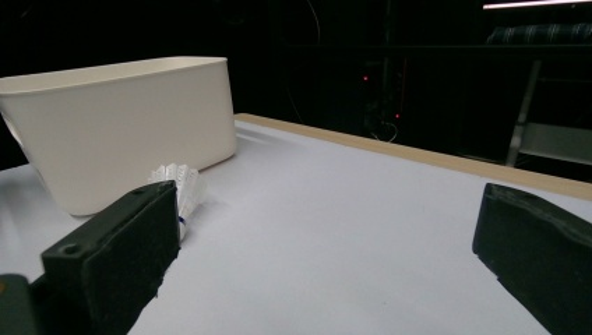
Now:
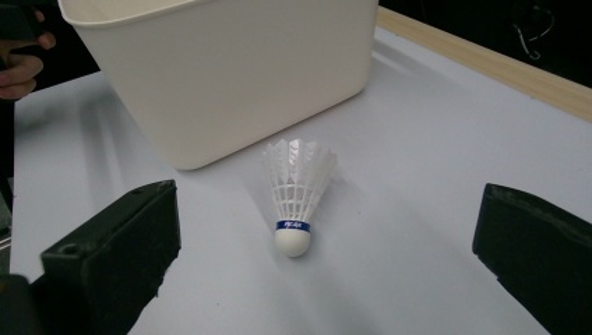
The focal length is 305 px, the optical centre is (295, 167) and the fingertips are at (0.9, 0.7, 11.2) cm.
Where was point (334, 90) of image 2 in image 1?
[209, 151]
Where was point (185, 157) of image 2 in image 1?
[85, 199]
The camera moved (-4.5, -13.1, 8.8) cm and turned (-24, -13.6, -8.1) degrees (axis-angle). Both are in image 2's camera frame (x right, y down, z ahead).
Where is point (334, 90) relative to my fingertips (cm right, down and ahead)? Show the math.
Match in image 1: (209, 151)
Lens distortion: small
Corrected for the turn = (209, 151) rotated by (24, 13.6, 8.1) degrees = (292, 6)
Disparity in y = 6 - 90 = -84 px
Pixels from centre = 6 - 167 = -161 px
Depth = (focal length × move down - pixels from centre × move ahead) / disparity = (305 × (-13.1) - (-161) × 8.8) / (-84) = (-3995.5 - (-1416.8)) / (-84) = -2578.7 / (-84) = 30.7 cm
Right of the camera = (x - centre x) × depth / focal length = (334 - 295) × 30.7 / 305 = 3.9 cm
Down from the camera = (y - centre y) × depth / focal length = (90 - 167) × 30.7 / 305 = -7.8 cm
From the fingertips = (right, down, depth) - fingertips = (3.9, -7.8, 30.7) - (0.9, 0.7, 11.2) = (3.0, -8.5, 19.5) cm
Between the fingers? no
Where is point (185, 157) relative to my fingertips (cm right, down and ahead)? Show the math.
Match in image 1: (85, 199)
Lens distortion: small
Corrected for the turn = (85, 199) rotated by (24, 13.6, 8.1) degrees = (176, 48)
Disparity in y = 48 - 157 = -109 px
Pixels from centre = 48 - 167 = -119 px
Depth = (focal length × move down - pixels from centre × move ahead) / disparity = (305 × (-13.1) - (-119) × 8.8) / (-109) = (-3995.5 - (-1047.2)) / (-109) = -2948.3 / (-109) = 27.0 cm
Right of the camera = (x - centre x) × depth / focal length = (185 - 295) × 27.0 / 305 = -9.7 cm
Down from the camera = (y - centre y) × depth / focal length = (157 - 167) × 27.0 / 305 = -0.9 cm
From the fingertips = (right, down, depth) - fingertips = (-9.7, -0.9, 27.0) - (0.9, 0.7, 11.2) = (-10.6, -1.6, 15.8) cm
Between the fingers? no
